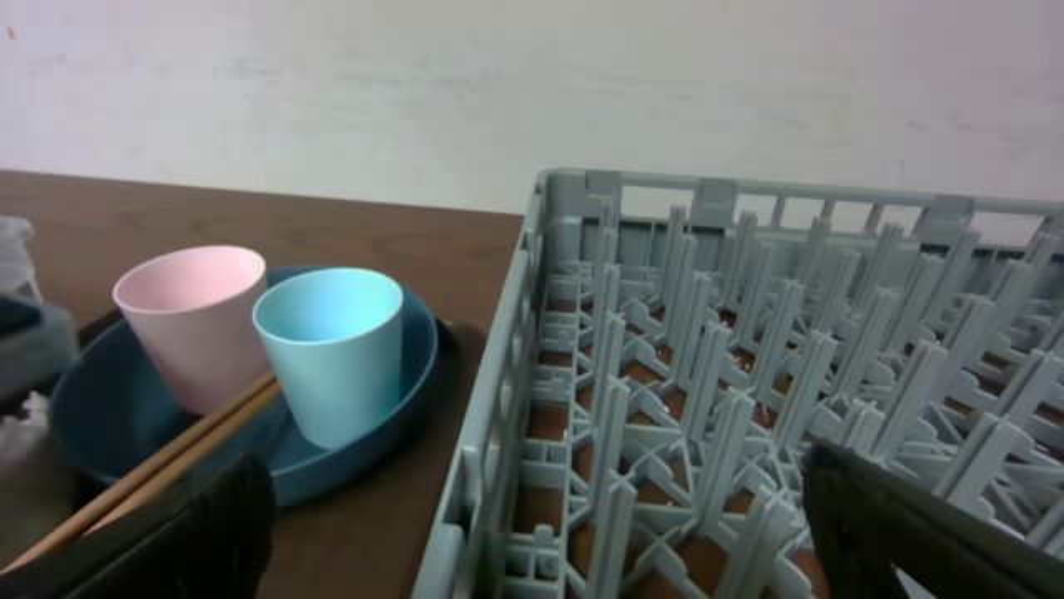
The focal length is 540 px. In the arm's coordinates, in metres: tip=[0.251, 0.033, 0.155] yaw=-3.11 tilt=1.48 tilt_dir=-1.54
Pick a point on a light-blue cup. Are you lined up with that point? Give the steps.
Light-blue cup: at (326, 316)
Going straight down, the gripper lands: below the picture
Offset right in the picture ~ -0.118 m
Offset up in the picture ~ 0.201 m
Picture right, in the arm's axes = (cos(yaw), sin(yaw)) = (cos(-3.11), sin(-3.11)) = (-1.000, -0.032)
Picture up, in the arm's axes = (-sin(yaw), cos(yaw)) = (0.032, -1.000)
Move = offset right * picture right + offset up * picture up = -0.118 * (-1.000, -0.032) + 0.201 * (0.032, -1.000) = (0.124, -0.197) m
New position = tip + move = (0.251, 0.033) + (0.124, -0.197) = (0.375, -0.164) m
Length of the move = sqrt(0.124**2 + (-0.197)**2) = 0.233 m
Lined up (within 0.02 m)? 0.233 >= 0.02, so no
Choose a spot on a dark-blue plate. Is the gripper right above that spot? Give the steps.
Dark-blue plate: at (120, 416)
Going straight down, the gripper lands: below the picture
Offset right in the picture ~ -0.232 m
Offset up in the picture ~ 0.164 m
Picture right, in the arm's axes = (cos(yaw), sin(yaw)) = (cos(-3.11), sin(-3.11)) = (-1.000, -0.032)
Picture up, in the arm's axes = (-sin(yaw), cos(yaw)) = (0.032, -1.000)
Move = offset right * picture right + offset up * picture up = -0.232 * (-1.000, -0.032) + 0.164 * (0.032, -1.000) = (0.237, -0.157) m
New position = tip + move = (0.251, 0.033) + (0.237, -0.157) = (0.488, -0.124) m
Length of the move = sqrt(0.237**2 + (-0.157)**2) = 0.284 m
Lined up (within 0.02 m)? 0.284 >= 0.02, so no
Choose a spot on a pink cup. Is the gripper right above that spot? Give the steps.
Pink cup: at (205, 313)
Going straight down, the gripper lands: below the picture
Offset right in the picture ~ -0.169 m
Offset up in the picture ~ 0.172 m
Picture right, in the arm's axes = (cos(yaw), sin(yaw)) = (cos(-3.11), sin(-3.11)) = (-1.000, -0.032)
Picture up, in the arm's axes = (-sin(yaw), cos(yaw)) = (0.032, -1.000)
Move = offset right * picture right + offset up * picture up = -0.169 * (-1.000, -0.032) + 0.172 * (0.032, -1.000) = (0.175, -0.167) m
New position = tip + move = (0.251, 0.033) + (0.175, -0.167) = (0.426, -0.134) m
Length of the move = sqrt(0.175**2 + (-0.167)**2) = 0.242 m
Lined up (within 0.02 m)? 0.242 >= 0.02, so no
